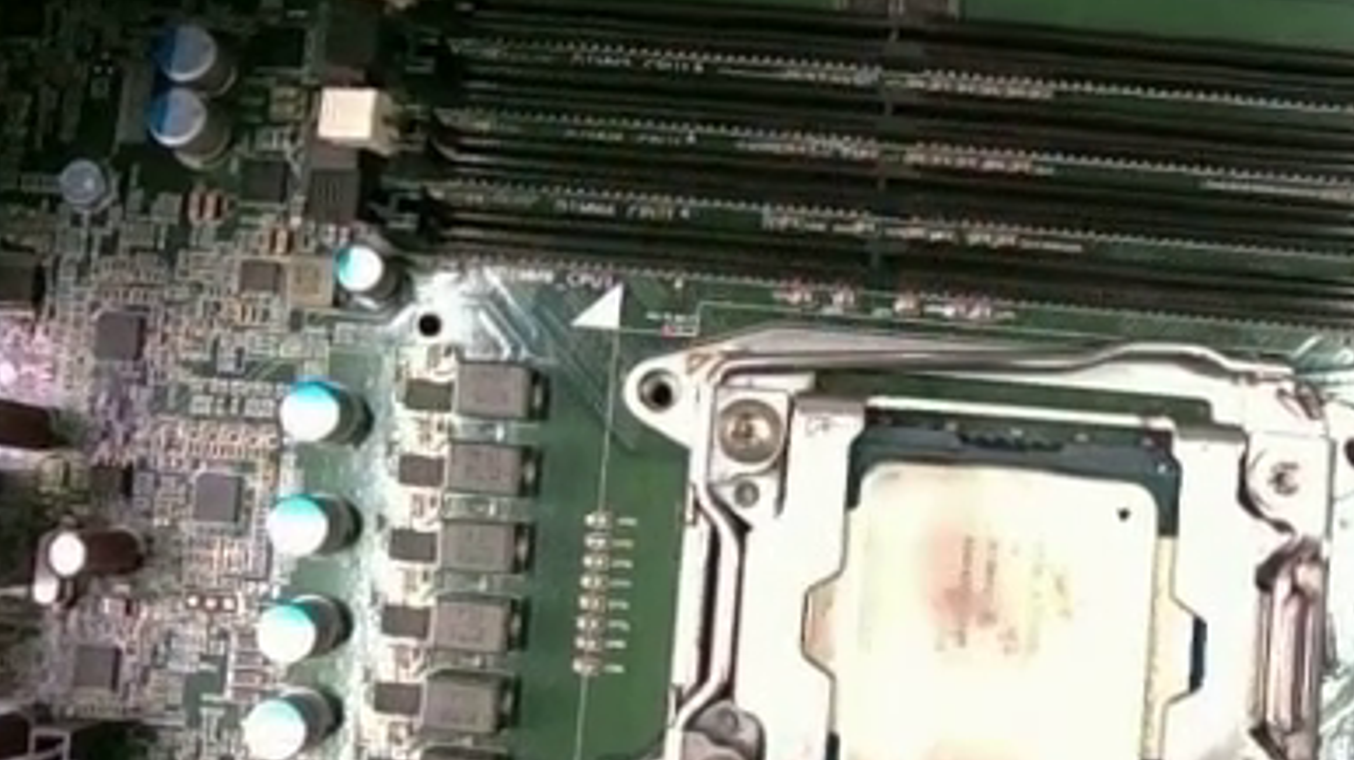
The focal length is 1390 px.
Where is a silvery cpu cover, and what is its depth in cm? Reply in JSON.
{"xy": [767, 481], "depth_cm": 18.2}
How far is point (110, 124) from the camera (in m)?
0.192
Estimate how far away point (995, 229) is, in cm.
18.6
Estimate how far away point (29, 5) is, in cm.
19.3
